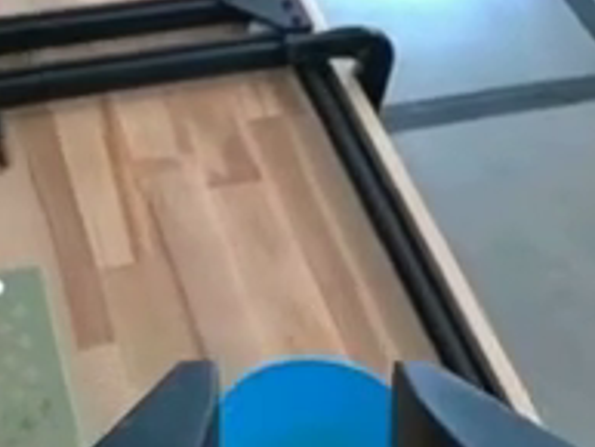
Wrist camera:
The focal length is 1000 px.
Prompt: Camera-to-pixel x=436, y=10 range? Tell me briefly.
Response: Around 2.260 metres.

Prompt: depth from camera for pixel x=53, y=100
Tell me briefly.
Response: 0.707 metres, roughly.

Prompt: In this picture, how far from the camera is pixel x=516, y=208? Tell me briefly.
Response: 1.906 metres or so.

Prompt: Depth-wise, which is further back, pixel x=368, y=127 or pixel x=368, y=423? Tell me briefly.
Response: pixel x=368, y=127

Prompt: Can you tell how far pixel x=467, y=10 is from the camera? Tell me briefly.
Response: Roughly 2.275 metres.

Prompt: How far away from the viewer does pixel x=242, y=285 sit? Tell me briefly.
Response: 0.632 metres, roughly.

